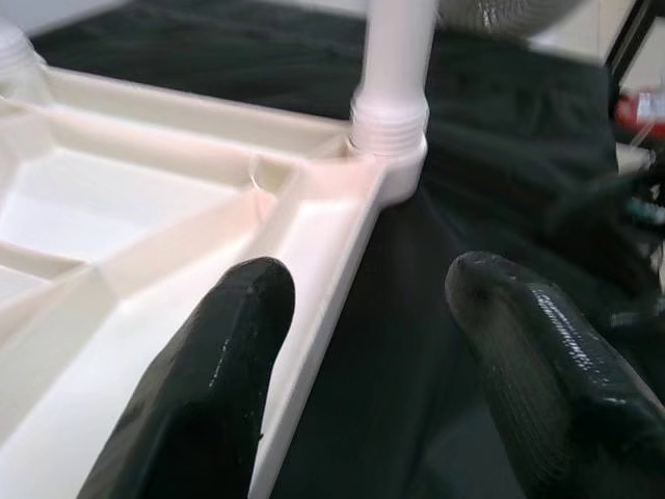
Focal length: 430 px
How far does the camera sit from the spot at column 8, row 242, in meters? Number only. 0.228
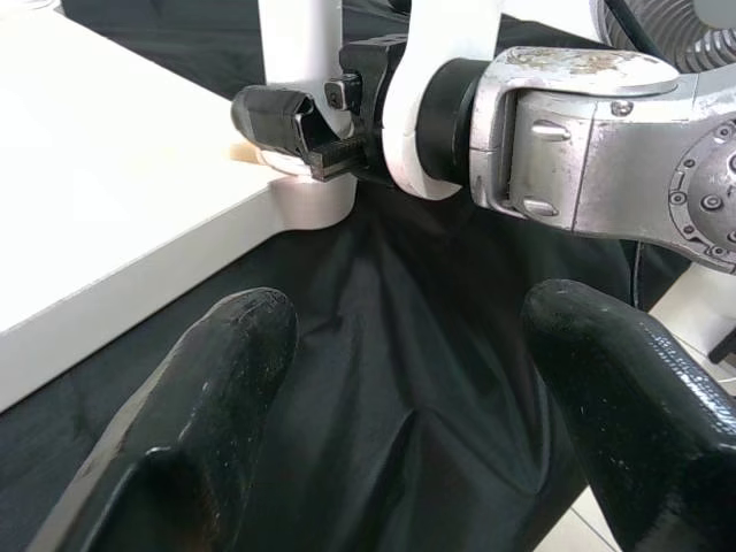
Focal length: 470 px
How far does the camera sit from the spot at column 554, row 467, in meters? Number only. 0.175
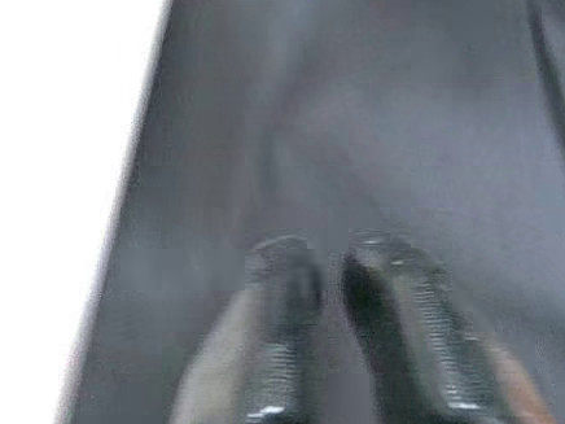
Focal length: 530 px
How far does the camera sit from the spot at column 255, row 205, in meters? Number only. 0.134
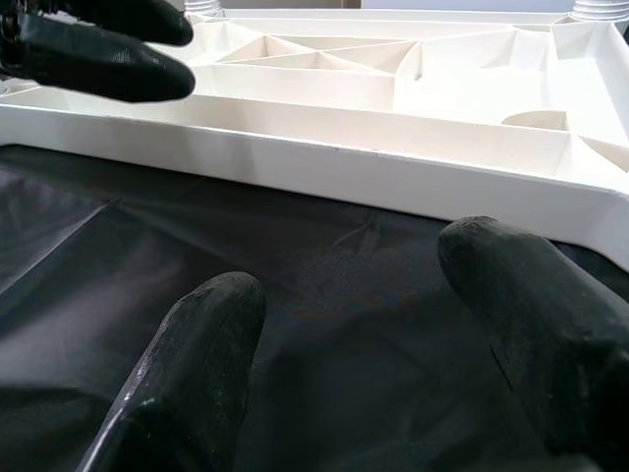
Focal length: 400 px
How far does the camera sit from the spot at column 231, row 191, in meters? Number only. 0.210
